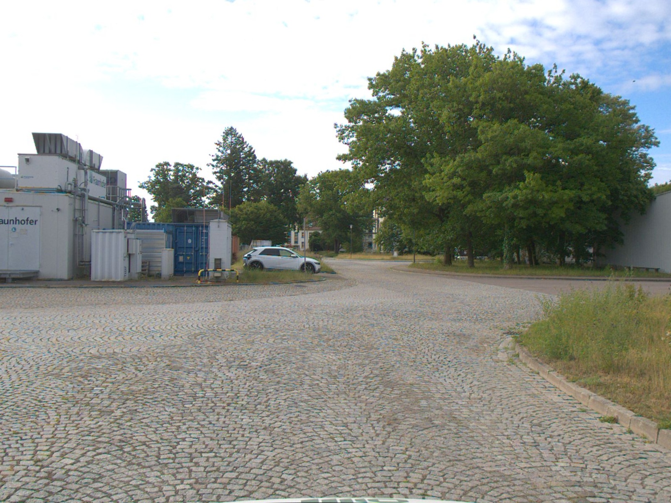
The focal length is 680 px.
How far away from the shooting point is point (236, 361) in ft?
31.3

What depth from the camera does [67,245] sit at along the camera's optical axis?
2811cm

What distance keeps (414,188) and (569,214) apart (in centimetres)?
1092

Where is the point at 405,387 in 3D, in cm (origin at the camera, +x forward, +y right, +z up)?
(812, 84, -155)

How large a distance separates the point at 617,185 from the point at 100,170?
3306cm

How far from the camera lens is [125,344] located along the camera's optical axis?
1065 cm

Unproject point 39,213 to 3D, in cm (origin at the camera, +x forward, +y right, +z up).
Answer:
(2794, -1234, 152)

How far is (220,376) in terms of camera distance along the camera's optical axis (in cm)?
834

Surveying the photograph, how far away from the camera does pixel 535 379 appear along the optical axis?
913 cm

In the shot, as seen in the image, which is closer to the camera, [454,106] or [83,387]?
[83,387]

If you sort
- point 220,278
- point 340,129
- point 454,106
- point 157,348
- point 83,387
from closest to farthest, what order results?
point 83,387, point 157,348, point 220,278, point 454,106, point 340,129

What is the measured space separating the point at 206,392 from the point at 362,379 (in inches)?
83.6

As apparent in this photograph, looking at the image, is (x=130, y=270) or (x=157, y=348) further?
(x=130, y=270)

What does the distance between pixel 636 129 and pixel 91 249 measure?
39824 millimetres

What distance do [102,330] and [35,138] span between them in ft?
65.4

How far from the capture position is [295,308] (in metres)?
18.3

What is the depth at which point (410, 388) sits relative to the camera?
26.9ft

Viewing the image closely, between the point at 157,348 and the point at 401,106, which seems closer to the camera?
the point at 157,348

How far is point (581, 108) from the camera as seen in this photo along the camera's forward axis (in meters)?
50.6

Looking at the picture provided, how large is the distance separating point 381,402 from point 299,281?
84.6ft

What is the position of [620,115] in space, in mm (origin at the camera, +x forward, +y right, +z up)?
(51715, 21547, 9772)

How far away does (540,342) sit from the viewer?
37.4 ft

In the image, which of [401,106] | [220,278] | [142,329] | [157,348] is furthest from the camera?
[401,106]
